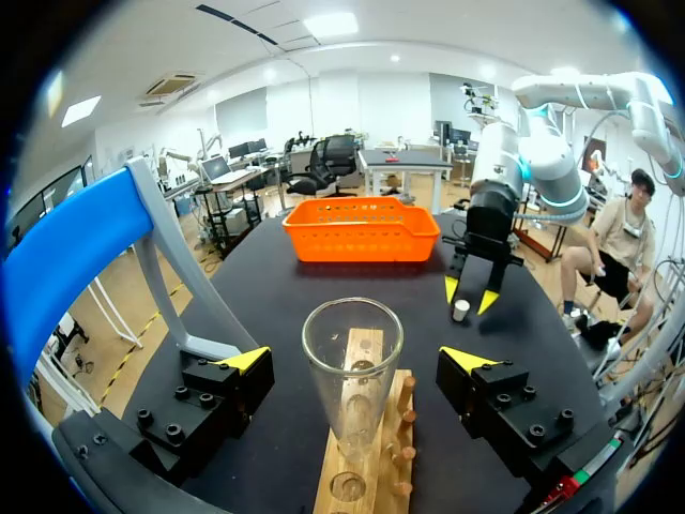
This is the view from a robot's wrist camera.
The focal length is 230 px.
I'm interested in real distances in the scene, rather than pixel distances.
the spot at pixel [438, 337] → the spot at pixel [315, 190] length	199 cm
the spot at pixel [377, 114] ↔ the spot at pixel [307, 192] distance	343 cm
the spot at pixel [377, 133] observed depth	435 cm
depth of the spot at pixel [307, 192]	210 cm
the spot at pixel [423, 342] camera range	28 cm
